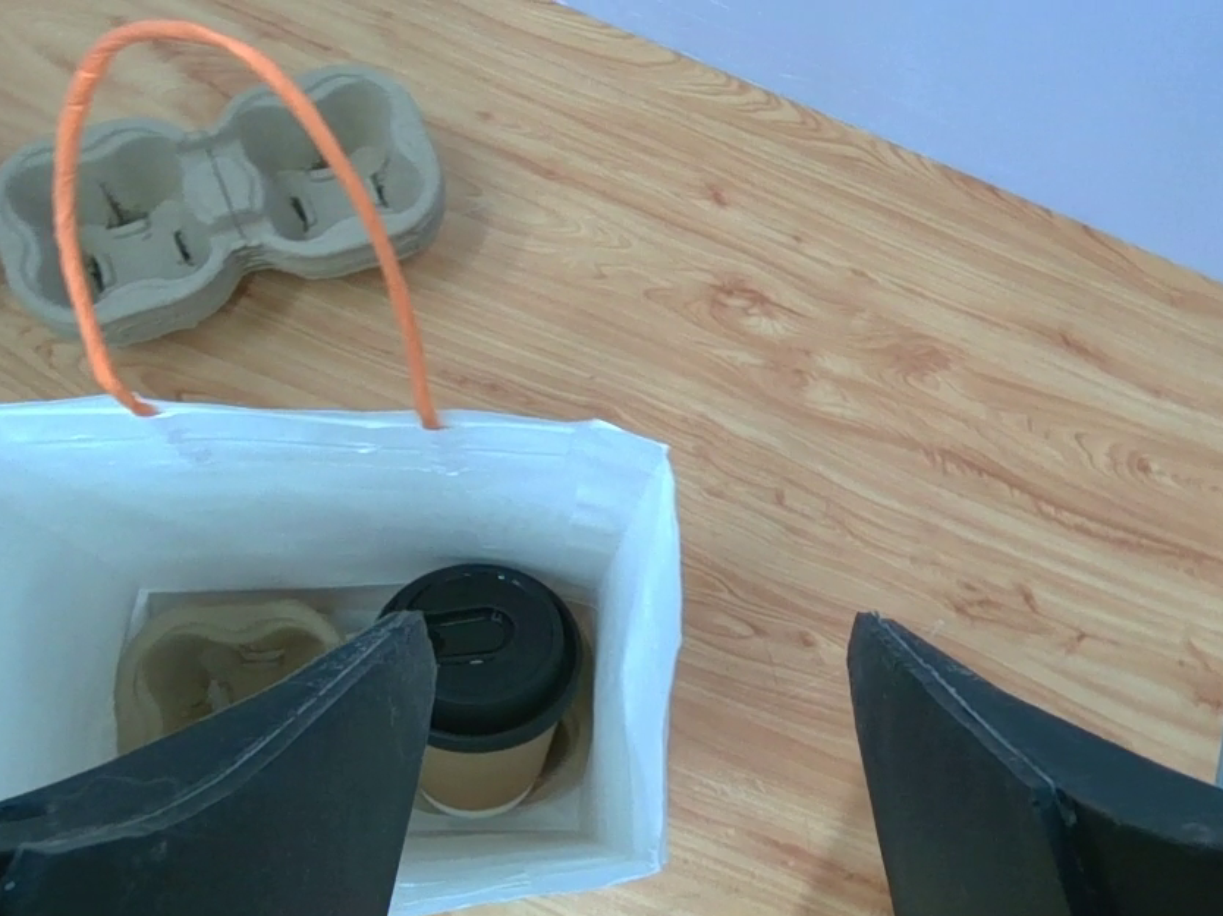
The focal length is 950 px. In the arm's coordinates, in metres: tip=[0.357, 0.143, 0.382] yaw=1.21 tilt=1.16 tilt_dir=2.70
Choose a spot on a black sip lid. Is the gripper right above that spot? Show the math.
Black sip lid: at (503, 628)
Spot straight below the gripper: (538, 728)
Offset right in the picture ≈ -0.015 m
Offset up in the picture ≈ 0.040 m
Picture right, in the arm's axes = (cos(yaw), sin(yaw)) = (cos(1.21), sin(1.21)) = (0.353, 0.936)
Picture up, in the arm's axes = (-sin(yaw), cos(yaw)) = (-0.936, 0.353)
Move = offset right * picture right + offset up * picture up = -0.015 * (0.353, 0.936) + 0.040 * (-0.936, 0.353) = (-0.043, 0.000) m
Target = tip + move = (0.357, 0.143) + (-0.043, 0.000) = (0.314, 0.143) m
Length of the move = sqrt((-0.043)^2 + 0.000^2) = 0.043 m
Lined up (within 0.02 m)? 0.043 >= 0.02, so no
